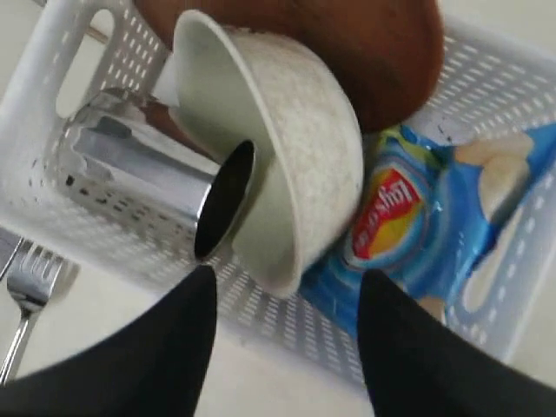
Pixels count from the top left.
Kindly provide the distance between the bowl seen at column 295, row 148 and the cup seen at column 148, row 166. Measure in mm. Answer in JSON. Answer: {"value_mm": 77}
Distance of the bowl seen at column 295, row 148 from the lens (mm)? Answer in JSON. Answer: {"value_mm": 131}
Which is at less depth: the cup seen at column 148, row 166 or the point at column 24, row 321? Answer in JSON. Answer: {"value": "cup seen at column 148, row 166"}
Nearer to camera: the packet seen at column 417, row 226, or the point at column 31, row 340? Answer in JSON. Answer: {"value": "packet seen at column 417, row 226"}
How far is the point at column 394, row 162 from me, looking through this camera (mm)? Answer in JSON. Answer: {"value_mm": 175}
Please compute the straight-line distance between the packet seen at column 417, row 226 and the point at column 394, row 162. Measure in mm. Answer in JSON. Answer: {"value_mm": 28}
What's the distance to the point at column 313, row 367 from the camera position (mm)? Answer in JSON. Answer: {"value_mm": 167}
